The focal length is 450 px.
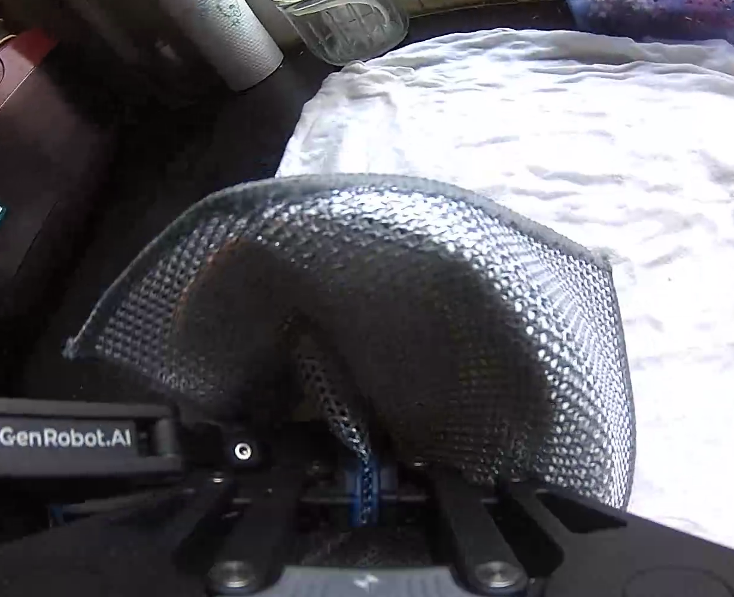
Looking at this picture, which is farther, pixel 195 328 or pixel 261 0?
pixel 261 0

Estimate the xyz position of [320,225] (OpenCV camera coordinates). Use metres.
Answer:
(-0.008, -0.013, 0.080)

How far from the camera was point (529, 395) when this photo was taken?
83 mm

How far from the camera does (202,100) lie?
46.2 centimetres

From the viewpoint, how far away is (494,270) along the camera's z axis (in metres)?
0.08

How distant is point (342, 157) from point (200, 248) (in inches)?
8.03

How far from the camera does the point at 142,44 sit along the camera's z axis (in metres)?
0.42

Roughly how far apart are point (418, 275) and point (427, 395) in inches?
1.16

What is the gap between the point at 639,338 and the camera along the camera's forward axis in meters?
0.14

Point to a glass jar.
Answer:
[341,12]

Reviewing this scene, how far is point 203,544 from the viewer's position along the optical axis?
61mm

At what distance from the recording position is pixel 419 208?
0.263 ft

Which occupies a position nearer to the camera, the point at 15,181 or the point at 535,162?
the point at 535,162

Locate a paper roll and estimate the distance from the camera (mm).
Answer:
[215, 15], 348 mm

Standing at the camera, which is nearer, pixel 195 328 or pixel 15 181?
pixel 195 328

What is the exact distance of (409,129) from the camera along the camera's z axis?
0.26m

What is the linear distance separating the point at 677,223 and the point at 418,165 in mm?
141

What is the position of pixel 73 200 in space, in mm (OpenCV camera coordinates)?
(-292, -104, 371)

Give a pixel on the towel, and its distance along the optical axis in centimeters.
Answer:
[578, 165], 19.7 centimeters

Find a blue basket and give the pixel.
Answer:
(661, 3)

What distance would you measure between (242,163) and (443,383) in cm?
29.5
